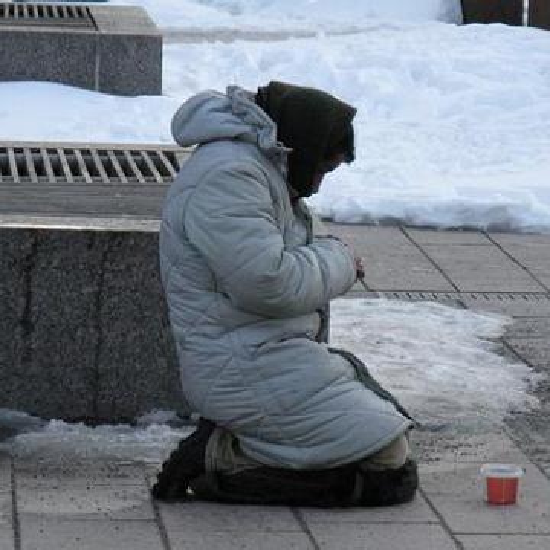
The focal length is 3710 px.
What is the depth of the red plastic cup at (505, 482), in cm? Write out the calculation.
Opposite edges: (481, 471), (524, 471)
Actual size ≈ 13.5 cm
Size in pixels = 524 - 481 = 43 px
Distance from the camera = focal length * actual size / size in pixels = 3710 * 13.5 / 43 = 1164.8 cm
